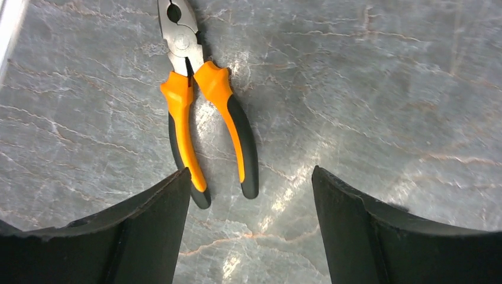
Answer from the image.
For the next grasp on the pliers located at (176, 17), shift left or shift right?
Answer:
Left.
How far past the fingertips, in the pointing direction, is the pliers located at (176, 17)? (in m)
Answer:
0.087 m.
